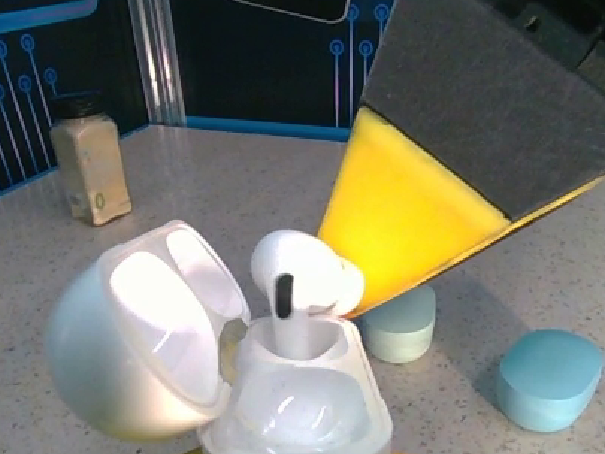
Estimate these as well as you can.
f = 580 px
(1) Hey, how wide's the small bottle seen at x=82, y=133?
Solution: 52 mm
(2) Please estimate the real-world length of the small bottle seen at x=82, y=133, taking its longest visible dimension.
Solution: 108 mm
